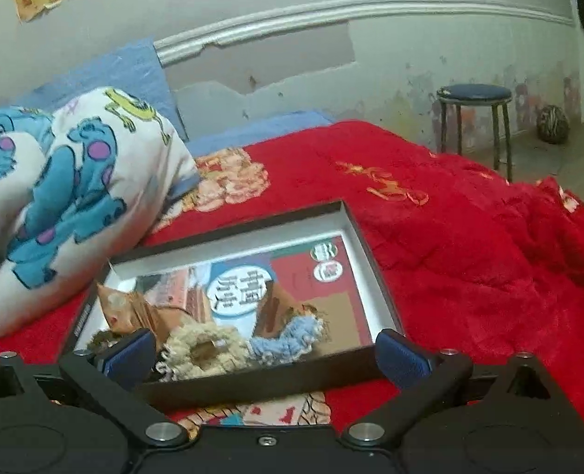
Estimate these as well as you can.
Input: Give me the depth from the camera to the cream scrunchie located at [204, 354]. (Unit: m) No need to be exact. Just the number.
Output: 0.26
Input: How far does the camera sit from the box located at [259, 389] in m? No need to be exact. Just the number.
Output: 0.24
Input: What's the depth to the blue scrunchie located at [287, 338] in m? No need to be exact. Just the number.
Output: 0.23
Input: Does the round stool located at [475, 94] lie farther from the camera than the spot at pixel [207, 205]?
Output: Yes.
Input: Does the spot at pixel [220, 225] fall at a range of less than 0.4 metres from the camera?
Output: No.
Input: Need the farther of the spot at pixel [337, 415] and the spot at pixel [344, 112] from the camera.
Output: spot at pixel [344, 112]
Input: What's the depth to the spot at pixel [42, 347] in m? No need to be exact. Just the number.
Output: 0.34
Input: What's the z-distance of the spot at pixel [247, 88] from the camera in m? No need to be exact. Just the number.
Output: 1.14
